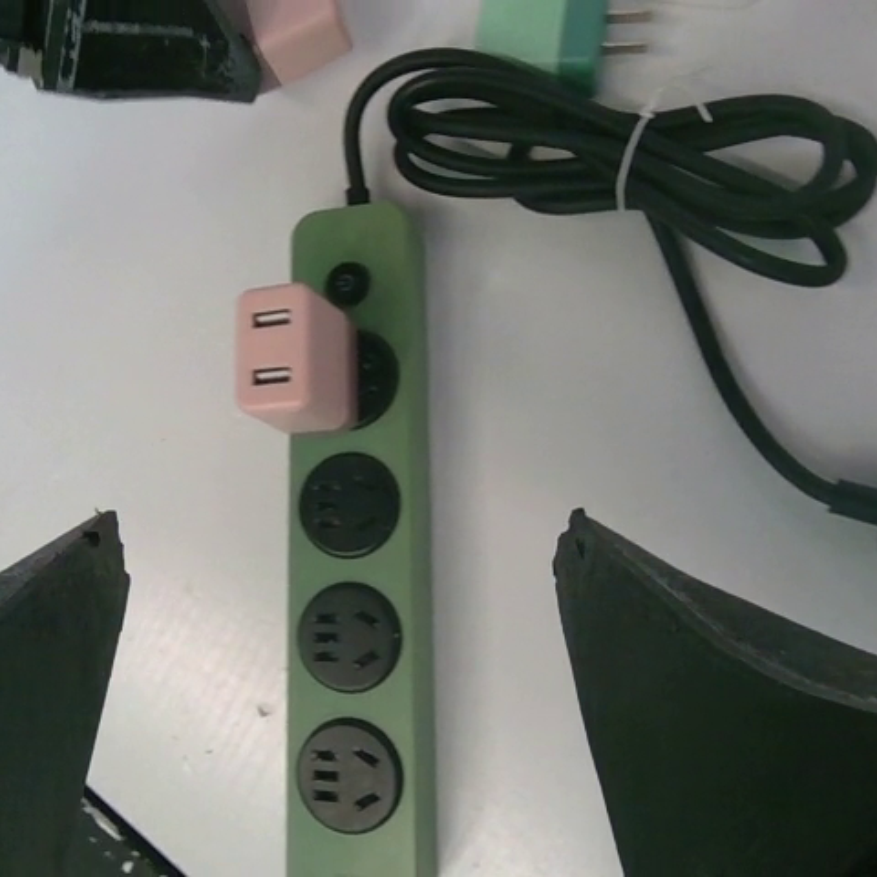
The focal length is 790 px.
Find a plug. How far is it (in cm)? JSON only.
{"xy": [293, 324], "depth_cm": 23.6}
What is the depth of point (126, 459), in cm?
33.4
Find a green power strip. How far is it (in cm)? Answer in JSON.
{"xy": [362, 671], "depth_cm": 26.0}
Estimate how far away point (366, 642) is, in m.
0.261
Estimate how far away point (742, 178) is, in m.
0.258
